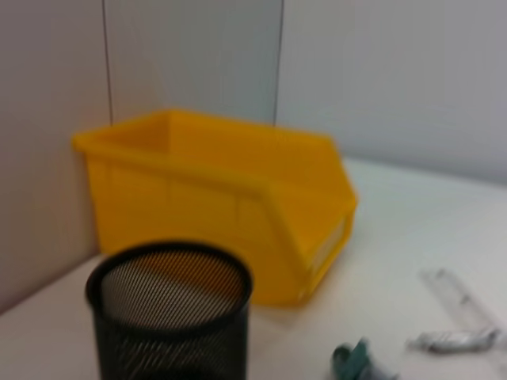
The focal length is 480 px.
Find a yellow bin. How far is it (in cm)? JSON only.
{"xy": [263, 193], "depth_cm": 33.9}
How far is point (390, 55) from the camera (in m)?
0.716
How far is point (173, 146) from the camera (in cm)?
51.7
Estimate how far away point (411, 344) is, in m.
0.358
